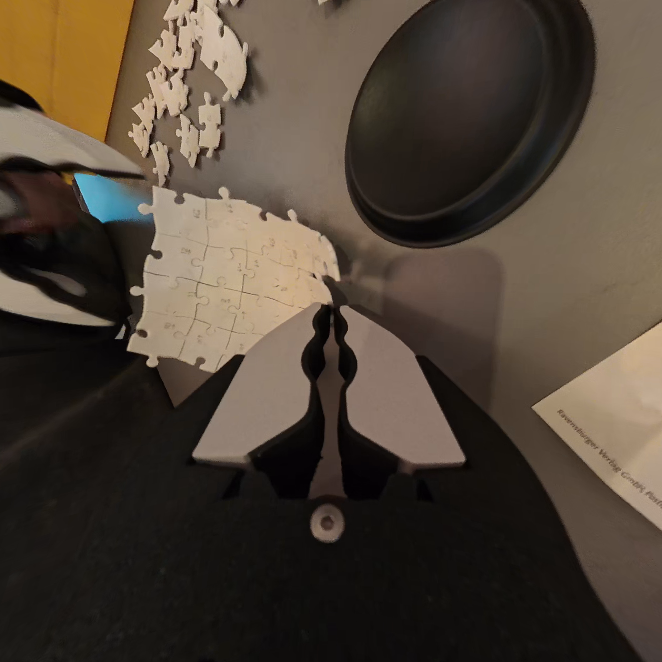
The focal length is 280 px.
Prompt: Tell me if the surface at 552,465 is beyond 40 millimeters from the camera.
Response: yes

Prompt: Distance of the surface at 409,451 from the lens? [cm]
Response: 6.5 centimeters

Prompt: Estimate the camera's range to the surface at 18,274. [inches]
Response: 6.7 inches

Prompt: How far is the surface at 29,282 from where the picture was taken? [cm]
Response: 16.8 centimeters

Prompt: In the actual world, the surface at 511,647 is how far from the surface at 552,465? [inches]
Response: 3.6 inches

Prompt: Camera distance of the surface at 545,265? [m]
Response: 0.099 meters

